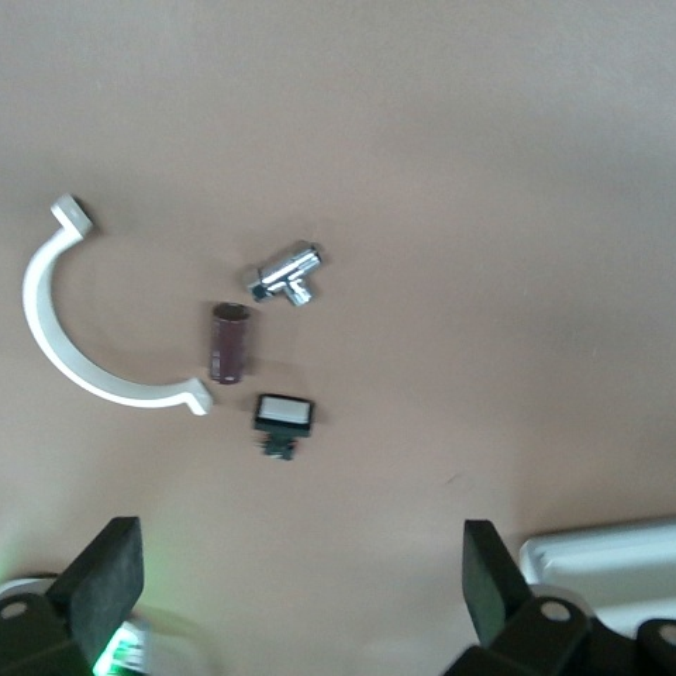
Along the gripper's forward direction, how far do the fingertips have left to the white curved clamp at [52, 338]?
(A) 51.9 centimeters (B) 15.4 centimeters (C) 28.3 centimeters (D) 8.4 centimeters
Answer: C
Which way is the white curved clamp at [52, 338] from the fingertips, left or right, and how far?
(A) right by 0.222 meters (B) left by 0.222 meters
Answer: B
